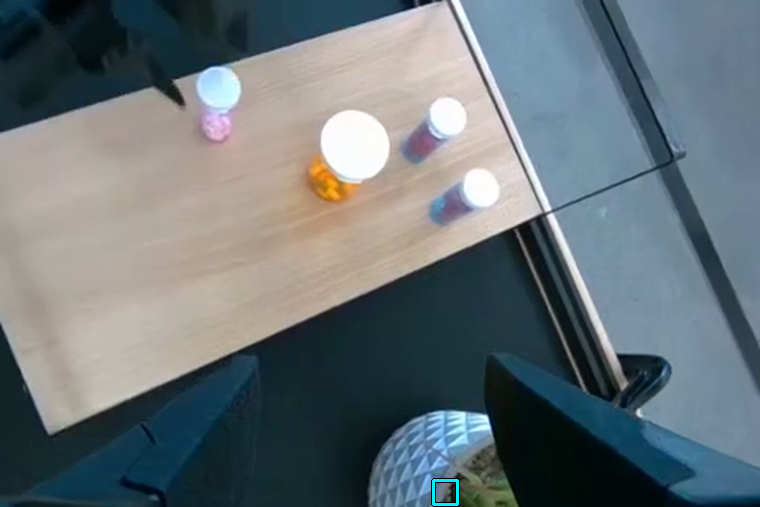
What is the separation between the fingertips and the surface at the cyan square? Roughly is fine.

Distance is 237mm.

